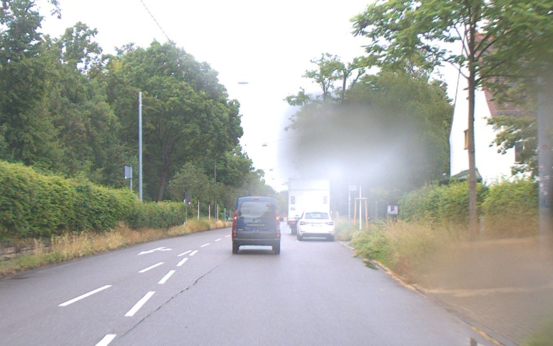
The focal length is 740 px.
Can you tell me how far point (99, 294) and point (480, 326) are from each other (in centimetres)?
656

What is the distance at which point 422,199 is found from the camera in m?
36.6

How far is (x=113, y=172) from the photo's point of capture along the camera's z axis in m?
63.2

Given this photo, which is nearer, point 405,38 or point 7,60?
point 405,38

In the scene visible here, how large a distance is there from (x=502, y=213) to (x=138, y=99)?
5367 cm

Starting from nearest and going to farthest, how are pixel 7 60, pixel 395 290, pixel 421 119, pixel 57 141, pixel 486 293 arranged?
pixel 486 293
pixel 395 290
pixel 7 60
pixel 57 141
pixel 421 119

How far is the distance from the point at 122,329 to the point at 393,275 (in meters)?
9.29

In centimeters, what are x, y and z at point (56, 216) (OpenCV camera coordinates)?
(-665, 126, 2232)

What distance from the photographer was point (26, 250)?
19998mm

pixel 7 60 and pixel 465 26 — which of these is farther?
pixel 7 60

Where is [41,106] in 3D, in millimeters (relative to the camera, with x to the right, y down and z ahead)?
(-12546, -3373, 39598)

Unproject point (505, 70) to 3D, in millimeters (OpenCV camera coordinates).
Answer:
(4439, -1896, 14552)

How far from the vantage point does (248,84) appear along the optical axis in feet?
101

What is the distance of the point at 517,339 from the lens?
873cm

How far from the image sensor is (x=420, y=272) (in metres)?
14.5

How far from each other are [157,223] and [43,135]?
762 centimetres

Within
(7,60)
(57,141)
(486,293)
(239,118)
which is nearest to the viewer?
(486,293)

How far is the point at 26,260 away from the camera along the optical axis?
19.0 meters

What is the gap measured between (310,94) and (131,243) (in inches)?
1670

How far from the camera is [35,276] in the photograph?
1713 cm

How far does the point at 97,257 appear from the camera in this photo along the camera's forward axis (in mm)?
23264

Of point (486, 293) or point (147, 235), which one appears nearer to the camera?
point (486, 293)

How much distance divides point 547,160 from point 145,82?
65683 millimetres
